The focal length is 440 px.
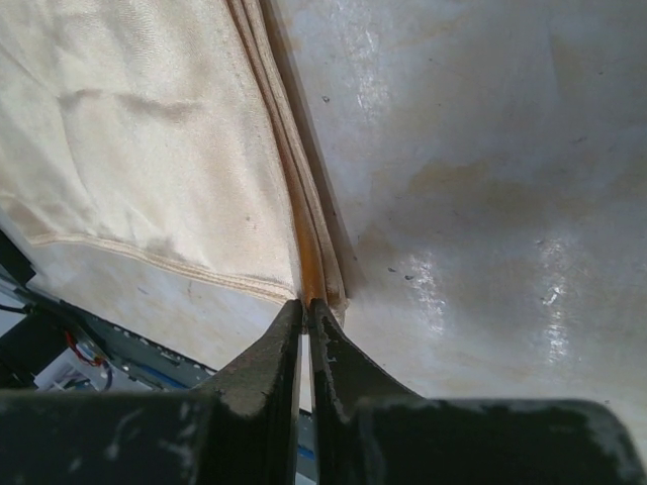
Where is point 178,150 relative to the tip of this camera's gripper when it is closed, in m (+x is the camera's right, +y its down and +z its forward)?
(-0.045, -0.054, 0.005)

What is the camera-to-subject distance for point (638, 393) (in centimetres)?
11.5

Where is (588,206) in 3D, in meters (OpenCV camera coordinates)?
(0.054, -0.007, 0.089)

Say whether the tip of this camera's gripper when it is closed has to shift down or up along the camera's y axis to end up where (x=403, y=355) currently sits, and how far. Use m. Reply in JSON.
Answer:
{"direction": "down", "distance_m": 0.021}

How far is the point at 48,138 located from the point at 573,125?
223 millimetres

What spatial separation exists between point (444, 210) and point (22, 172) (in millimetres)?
260

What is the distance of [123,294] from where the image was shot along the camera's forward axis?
32.4 centimetres

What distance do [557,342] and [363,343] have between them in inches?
2.98

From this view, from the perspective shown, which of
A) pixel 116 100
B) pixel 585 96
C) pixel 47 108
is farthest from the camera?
pixel 47 108

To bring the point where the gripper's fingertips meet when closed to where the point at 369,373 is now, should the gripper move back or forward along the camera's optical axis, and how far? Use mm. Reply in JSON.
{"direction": "back", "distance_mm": 64}

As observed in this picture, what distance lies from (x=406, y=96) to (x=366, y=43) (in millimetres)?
14

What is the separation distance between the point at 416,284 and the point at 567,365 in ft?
0.155

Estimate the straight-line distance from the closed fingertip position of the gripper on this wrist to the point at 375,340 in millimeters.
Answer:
37

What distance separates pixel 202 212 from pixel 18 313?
0.573 metres

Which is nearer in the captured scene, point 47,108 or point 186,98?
point 186,98

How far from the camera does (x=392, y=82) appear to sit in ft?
0.308

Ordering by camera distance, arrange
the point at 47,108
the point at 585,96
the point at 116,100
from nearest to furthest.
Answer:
the point at 585,96 < the point at 116,100 < the point at 47,108

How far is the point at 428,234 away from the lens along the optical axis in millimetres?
118

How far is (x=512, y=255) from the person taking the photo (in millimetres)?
107

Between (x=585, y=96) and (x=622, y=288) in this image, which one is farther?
(x=622, y=288)

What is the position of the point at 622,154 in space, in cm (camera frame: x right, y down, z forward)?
(5.4, -1.6, 7.9)

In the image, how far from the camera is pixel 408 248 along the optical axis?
125mm

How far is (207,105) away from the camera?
0.425ft

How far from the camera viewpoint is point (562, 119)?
0.265ft

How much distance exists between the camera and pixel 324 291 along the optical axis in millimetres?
152

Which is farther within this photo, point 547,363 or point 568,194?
point 547,363

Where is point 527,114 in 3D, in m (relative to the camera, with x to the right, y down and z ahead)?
(0.039, -0.024, 0.083)
